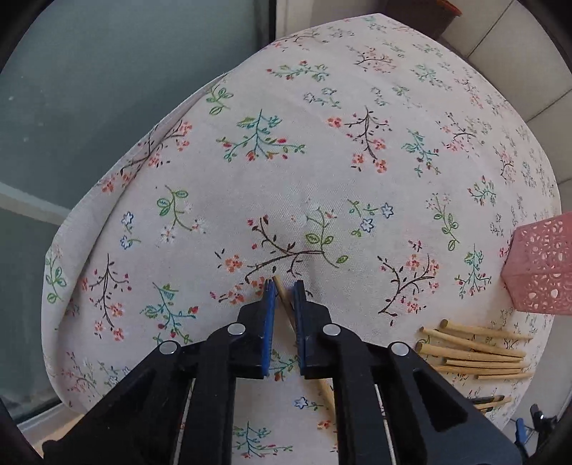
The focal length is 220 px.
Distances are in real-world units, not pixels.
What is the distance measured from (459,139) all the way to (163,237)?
267 mm

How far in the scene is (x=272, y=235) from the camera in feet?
0.424

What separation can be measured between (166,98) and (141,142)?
69 millimetres

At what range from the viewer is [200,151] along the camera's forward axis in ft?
0.440

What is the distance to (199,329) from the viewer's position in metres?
0.119

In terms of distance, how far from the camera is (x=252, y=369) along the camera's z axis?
0.211 ft

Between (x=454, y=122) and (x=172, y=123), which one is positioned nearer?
(x=172, y=123)

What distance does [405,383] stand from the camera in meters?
0.048

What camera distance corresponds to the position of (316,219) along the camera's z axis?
0.132 metres

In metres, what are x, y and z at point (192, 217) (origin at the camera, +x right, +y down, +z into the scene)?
(-0.058, -0.010, 0.128)

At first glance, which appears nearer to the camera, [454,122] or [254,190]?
[254,190]

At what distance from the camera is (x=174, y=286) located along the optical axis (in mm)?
122

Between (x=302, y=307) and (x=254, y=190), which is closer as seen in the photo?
(x=302, y=307)

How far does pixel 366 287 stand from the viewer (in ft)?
0.417

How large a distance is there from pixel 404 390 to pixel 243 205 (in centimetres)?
12.3

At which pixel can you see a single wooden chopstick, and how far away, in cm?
[284,300], 12.4 cm

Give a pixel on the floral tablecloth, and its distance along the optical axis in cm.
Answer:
(286, 179), 13.5 cm

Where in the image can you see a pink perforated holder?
(540, 265)

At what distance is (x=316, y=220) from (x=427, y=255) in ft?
0.278

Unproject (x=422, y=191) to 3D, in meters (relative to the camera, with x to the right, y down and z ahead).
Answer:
(0.101, -0.031, 0.139)

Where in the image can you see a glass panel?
[89, 89]
